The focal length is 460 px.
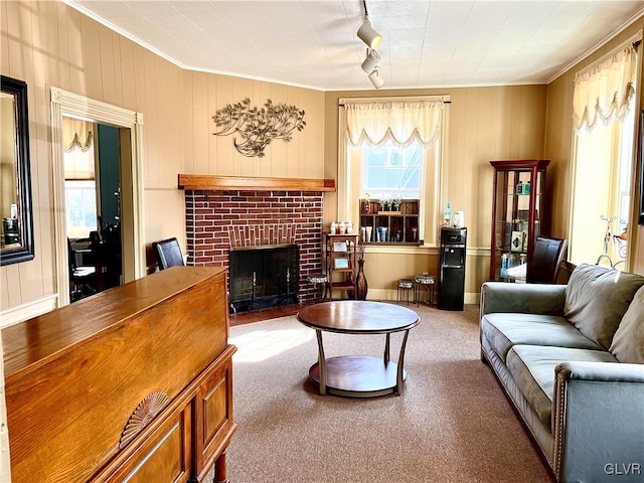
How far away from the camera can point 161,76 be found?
4344mm

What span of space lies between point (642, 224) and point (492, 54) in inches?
80.5

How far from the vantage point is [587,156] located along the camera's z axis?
4.38 metres

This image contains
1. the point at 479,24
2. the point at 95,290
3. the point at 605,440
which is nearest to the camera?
the point at 605,440

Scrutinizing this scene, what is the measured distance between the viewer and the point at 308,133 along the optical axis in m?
5.63

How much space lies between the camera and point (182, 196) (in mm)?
4832

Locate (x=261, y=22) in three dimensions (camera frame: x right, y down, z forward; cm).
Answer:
(-47, -169, 353)

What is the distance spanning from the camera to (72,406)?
1013 millimetres

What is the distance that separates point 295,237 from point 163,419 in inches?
167

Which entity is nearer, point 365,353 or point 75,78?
point 75,78

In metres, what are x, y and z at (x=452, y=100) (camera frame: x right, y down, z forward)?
(1.56, -1.69, 5.48)

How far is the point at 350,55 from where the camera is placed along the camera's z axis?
4.33 m

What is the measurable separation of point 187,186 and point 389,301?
112 inches

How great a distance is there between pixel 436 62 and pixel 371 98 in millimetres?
1205

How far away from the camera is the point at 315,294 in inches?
227

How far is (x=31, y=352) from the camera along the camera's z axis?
3.13ft

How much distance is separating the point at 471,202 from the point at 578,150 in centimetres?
138

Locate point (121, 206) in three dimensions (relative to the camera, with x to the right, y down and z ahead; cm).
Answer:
(-177, -31, 404)

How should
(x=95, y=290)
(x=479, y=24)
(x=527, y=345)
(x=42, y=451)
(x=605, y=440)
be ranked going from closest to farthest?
(x=42, y=451), (x=605, y=440), (x=527, y=345), (x=479, y=24), (x=95, y=290)

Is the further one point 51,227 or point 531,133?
point 531,133

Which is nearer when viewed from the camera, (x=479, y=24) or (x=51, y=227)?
(x=51, y=227)

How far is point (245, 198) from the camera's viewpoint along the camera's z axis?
17.1 feet

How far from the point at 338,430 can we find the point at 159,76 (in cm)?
351
